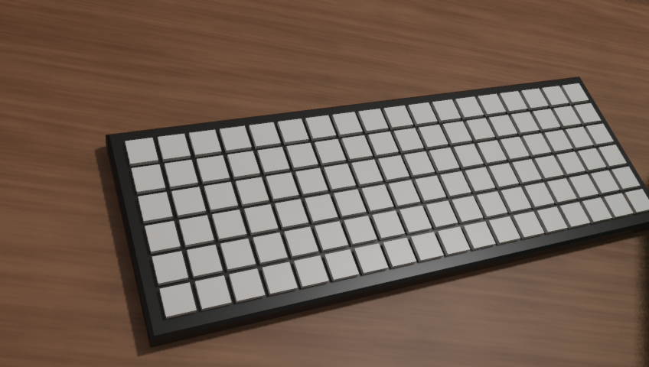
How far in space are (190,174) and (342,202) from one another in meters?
0.092

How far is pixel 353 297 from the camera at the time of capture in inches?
16.01

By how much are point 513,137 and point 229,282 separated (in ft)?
0.760

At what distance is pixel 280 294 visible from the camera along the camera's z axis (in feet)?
1.274

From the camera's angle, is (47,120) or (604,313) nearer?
(47,120)

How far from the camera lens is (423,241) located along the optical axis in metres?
0.426

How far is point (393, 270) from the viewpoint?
1.359 ft

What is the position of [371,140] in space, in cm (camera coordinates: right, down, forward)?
(3.1, -2.8, 45.7)

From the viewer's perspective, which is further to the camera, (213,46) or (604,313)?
(213,46)

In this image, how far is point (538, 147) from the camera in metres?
0.491

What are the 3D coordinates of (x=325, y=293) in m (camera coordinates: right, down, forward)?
(0.001, 0.062, 0.396)

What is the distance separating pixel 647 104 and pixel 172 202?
39.4 centimetres

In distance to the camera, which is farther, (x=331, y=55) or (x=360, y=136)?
(x=331, y=55)

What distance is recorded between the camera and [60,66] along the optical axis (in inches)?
17.59

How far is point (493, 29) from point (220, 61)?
0.230m

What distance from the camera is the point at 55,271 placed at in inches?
14.89

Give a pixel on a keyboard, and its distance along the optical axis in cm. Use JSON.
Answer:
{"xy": [363, 199], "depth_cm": 43.5}

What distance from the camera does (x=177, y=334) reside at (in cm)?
36.4
